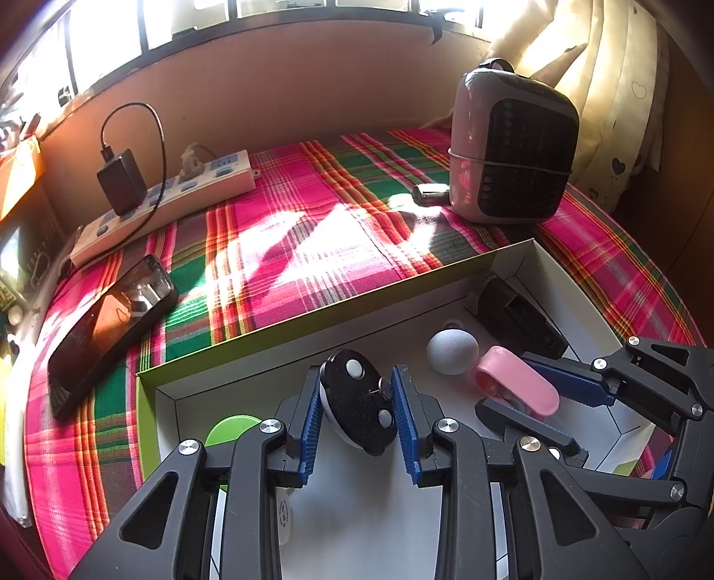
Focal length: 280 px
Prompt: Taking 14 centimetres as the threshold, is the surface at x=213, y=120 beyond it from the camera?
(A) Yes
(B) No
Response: (A) Yes

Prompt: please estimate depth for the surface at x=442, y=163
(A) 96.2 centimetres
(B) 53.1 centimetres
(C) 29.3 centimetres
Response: (C) 29.3 centimetres

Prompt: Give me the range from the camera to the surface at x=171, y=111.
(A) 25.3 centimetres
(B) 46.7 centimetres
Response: (A) 25.3 centimetres

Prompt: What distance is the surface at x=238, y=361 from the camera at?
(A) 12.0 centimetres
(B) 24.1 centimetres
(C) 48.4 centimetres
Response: (A) 12.0 centimetres

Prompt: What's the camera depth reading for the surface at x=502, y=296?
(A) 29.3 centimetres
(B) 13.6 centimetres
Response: (B) 13.6 centimetres

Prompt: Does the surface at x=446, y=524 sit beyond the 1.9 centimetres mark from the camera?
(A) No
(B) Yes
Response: (B) Yes

